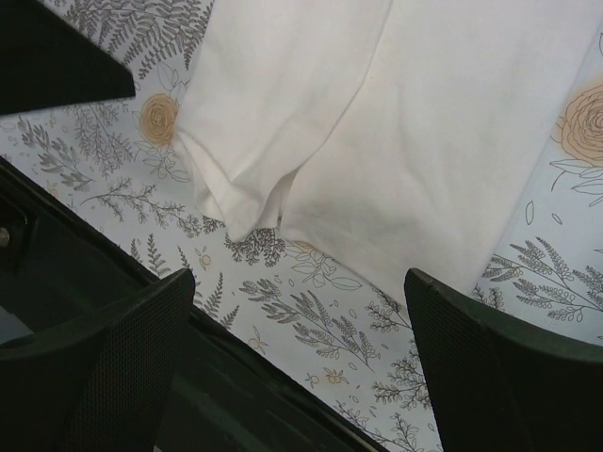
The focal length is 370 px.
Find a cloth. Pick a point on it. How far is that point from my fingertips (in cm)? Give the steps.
Where the fingertips would meet: pixel (298, 277), depth ≈ 14.9 cm
Cloth: pixel (413, 162), depth ≈ 22.5 cm
Ahead = object depth - fingertip depth = 22.5 - 14.9 = 7.6 cm
Right of the fingertips ≈ 6.9 cm
Down from the fingertips ≈ -6.0 cm
Straight-line distance = sqrt(ahead^2 + right^2 + down^2) = sqrt(7.6^2 + 6.9^2 + (-6.0)^2) = 11.9 cm
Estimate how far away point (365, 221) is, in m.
0.238
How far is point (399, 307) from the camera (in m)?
0.236
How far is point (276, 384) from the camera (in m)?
0.276
